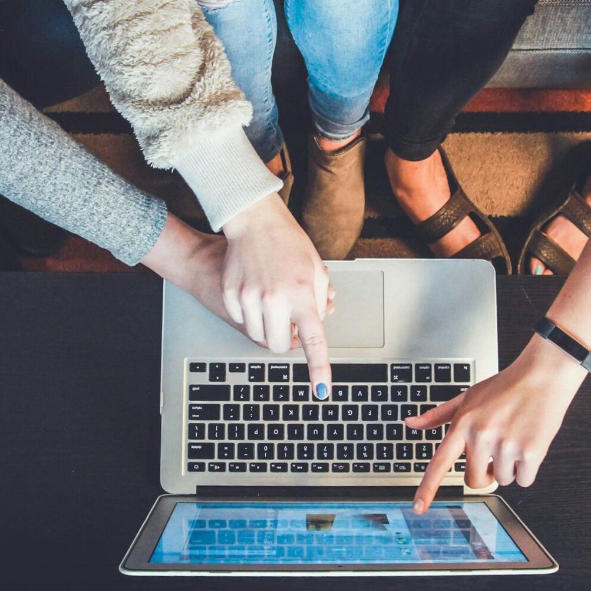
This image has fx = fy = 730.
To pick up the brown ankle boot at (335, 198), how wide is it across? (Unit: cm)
Best guess: 8.3 centimeters.
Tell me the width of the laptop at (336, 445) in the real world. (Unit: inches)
Roughly 10.9 inches.
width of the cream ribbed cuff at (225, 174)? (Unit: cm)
7.4 centimeters
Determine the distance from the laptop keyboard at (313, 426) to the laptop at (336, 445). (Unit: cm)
Roughly 2.6 centimeters.
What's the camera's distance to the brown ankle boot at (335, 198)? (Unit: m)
Close to 1.000 meters.
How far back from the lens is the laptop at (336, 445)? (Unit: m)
About 0.653 meters.
